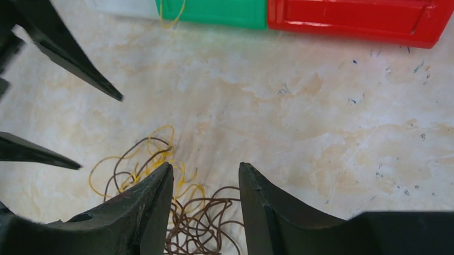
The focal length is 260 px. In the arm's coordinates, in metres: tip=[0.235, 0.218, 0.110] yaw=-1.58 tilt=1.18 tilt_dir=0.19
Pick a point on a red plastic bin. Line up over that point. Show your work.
Red plastic bin: pixel (399, 14)
Going straight down, the gripper lands at: (254, 179)
Error right in the picture ~ 0.118 m
Error up in the picture ~ 0.101 m
Picture right, in the arm's axes = (cos(yaw), sin(yaw)) = (cos(-1.58), sin(-1.58)) = (-0.009, -1.000)
Picture up, in the arm's axes = (-sin(yaw), cos(yaw)) = (1.000, -0.009)
Move = error right * picture right + error up * picture up = 0.118 * (-0.009, -1.000) + 0.101 * (1.000, -0.009) = (0.100, -0.119) m
Target = tip + move = (0.235, 0.218) + (0.100, -0.119) = (0.335, 0.099) m
Length of the move = sqrt(0.100**2 + (-0.119)**2) = 0.155 m
Lined up already (within 0.02 m)? 0.155 >= 0.02, so no
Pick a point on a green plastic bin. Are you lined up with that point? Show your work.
Green plastic bin: pixel (220, 3)
Going straight down, the gripper lands at: (254, 179)
Error right in the picture ~ -0.011 m
Error up in the picture ~ 0.153 m
Picture right, in the arm's axes = (cos(yaw), sin(yaw)) = (cos(-1.58), sin(-1.58)) = (-0.009, -1.000)
Picture up, in the arm's axes = (-sin(yaw), cos(yaw)) = (1.000, -0.009)
Move = error right * picture right + error up * picture up = -0.011 * (-0.009, -1.000) + 0.153 * (1.000, -0.009) = (0.153, 0.010) m
Target = tip + move = (0.235, 0.218) + (0.153, 0.010) = (0.388, 0.228) m
Length of the move = sqrt(0.153**2 + 0.010**2) = 0.153 m
Lined up (within 0.02 m)? 0.153 >= 0.02, so no
